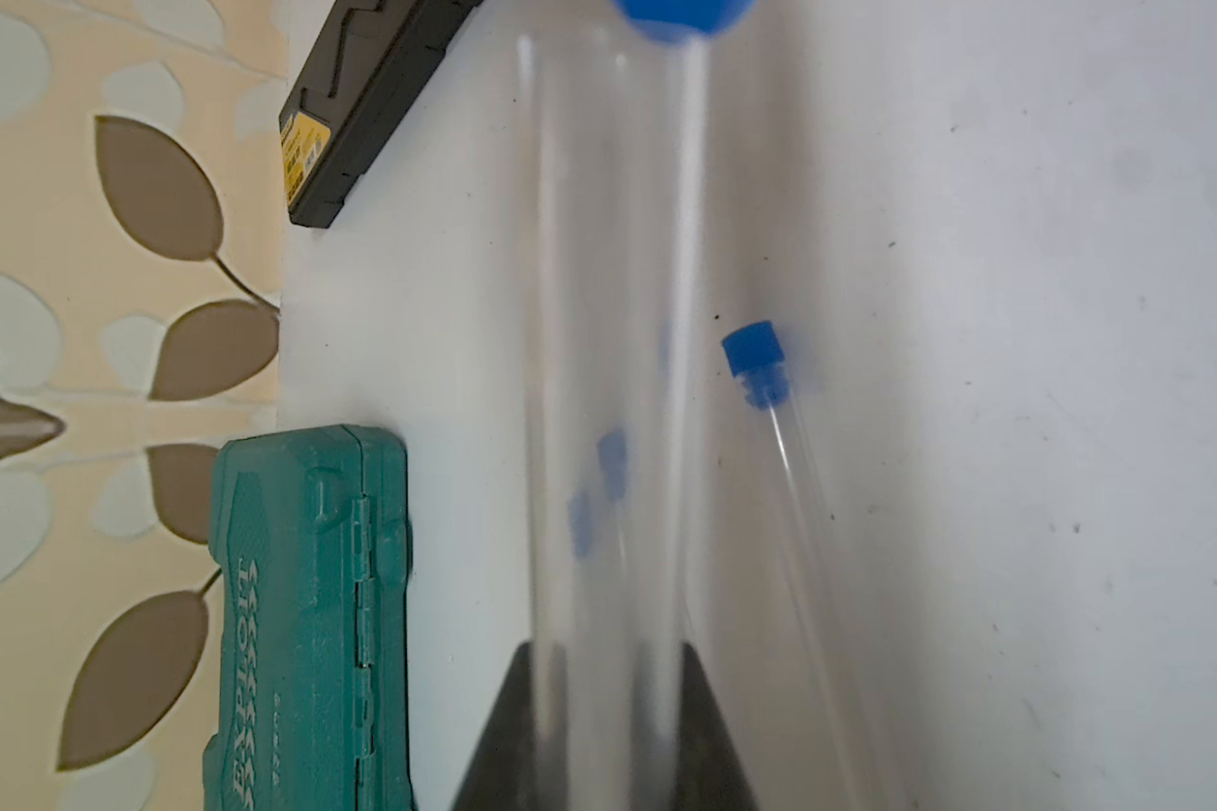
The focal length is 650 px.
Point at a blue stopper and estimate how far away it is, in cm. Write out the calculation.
Position in the image: (754, 353)
Edges: (743, 326), (774, 405)
Span in pixels = √((774 - 743)² + (405 - 326)²) = 85 px
Physical span ≈ 2.3 cm
Depth = focal length · physical span / span in pixels = 650 · 2.3 / 85 = 17.6 cm
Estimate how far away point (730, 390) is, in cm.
19.7
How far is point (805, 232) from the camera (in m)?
0.182
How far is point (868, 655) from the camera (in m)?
0.162
